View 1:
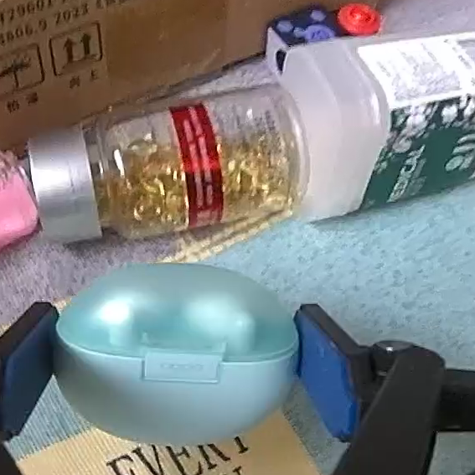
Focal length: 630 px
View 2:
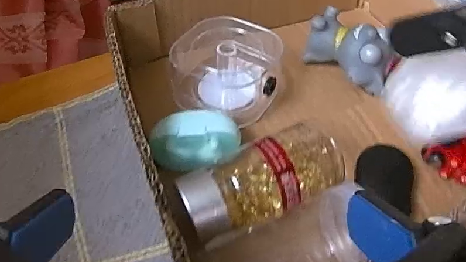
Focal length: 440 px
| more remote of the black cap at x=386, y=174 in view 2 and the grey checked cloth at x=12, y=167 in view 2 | the grey checked cloth |
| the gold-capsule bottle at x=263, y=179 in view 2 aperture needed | 44 mm |
